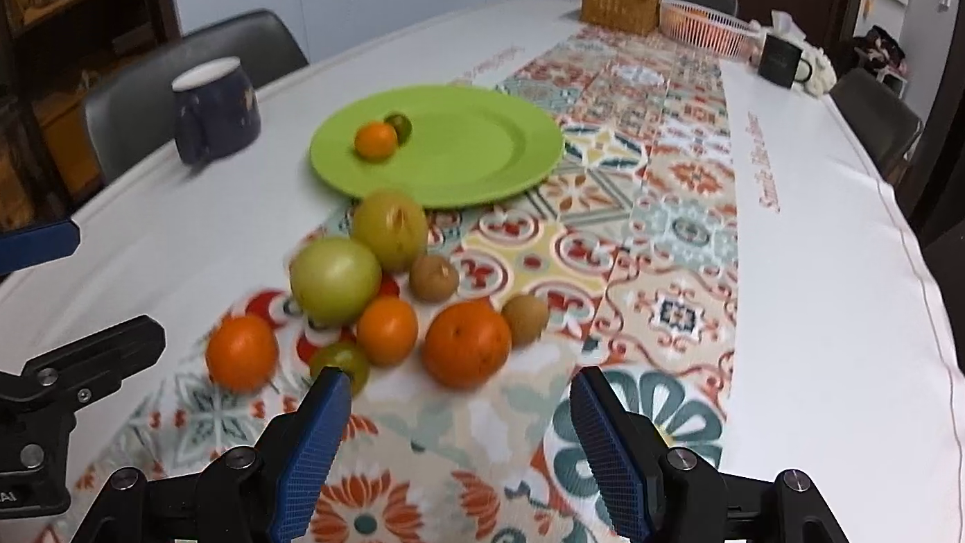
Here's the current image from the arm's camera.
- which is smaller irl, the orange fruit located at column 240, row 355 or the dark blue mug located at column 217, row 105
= orange fruit
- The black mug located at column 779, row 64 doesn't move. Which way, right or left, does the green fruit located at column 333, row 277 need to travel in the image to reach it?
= right
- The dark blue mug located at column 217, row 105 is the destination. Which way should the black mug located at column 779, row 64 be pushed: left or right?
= left
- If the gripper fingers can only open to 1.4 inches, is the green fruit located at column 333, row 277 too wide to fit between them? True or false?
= true
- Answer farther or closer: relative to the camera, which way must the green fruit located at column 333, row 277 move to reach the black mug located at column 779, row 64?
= farther
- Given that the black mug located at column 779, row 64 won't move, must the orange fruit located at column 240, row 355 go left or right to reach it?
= right
